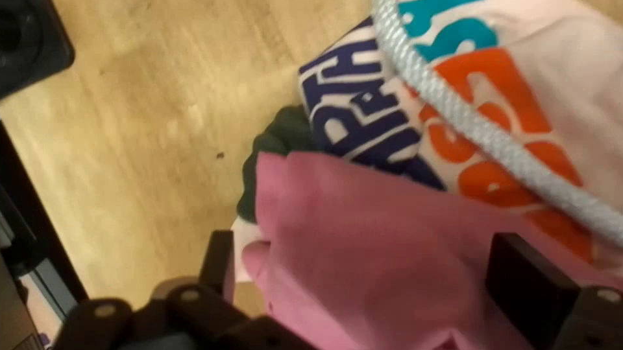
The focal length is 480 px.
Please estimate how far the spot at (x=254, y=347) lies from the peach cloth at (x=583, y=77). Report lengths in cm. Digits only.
21.3
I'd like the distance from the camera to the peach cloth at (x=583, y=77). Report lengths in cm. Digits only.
23.2
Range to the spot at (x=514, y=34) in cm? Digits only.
25.4
